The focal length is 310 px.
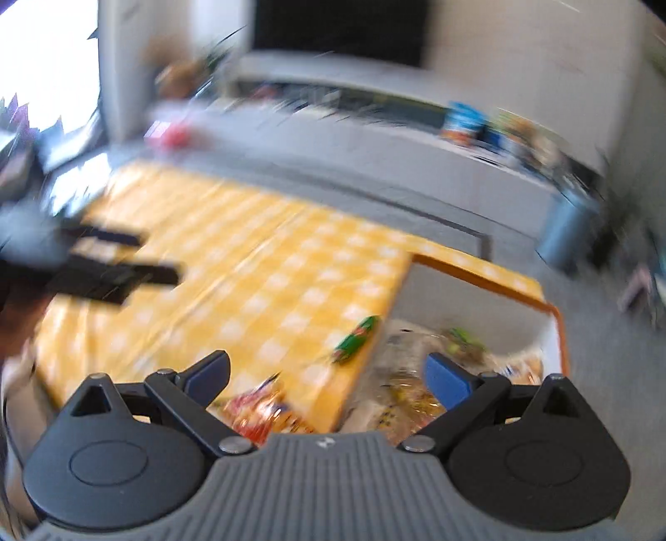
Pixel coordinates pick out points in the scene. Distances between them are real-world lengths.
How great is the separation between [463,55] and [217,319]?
175.4cm

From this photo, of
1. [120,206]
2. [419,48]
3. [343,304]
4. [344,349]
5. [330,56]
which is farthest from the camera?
[330,56]

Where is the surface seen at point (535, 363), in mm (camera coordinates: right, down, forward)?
(240, 96, 298)

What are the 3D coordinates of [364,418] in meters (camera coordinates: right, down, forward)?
(0.031, 0.120, 0.252)

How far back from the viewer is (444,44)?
124.7cm

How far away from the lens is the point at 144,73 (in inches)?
76.80

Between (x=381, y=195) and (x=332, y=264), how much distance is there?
3.920 feet

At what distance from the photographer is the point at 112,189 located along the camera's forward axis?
25.52 inches

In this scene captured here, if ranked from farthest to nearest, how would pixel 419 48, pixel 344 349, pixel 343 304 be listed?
pixel 419 48 > pixel 343 304 > pixel 344 349

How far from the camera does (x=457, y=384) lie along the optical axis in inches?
3.73

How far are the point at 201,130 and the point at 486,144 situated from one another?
6.363ft

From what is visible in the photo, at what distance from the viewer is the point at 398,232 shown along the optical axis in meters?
0.578

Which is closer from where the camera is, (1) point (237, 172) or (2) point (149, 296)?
(2) point (149, 296)

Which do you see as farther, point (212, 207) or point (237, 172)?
point (237, 172)

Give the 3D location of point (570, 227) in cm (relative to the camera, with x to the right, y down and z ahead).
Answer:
(113.2, -24.9, 112.4)

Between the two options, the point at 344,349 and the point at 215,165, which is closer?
the point at 344,349

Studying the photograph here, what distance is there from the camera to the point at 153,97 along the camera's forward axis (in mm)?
2064

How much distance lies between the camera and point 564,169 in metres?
1.297

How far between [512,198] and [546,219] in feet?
0.754

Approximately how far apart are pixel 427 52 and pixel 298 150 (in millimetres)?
964

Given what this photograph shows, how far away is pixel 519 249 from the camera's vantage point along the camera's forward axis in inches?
52.86

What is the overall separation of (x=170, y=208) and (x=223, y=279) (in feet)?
0.886

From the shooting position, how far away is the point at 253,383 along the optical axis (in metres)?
0.328
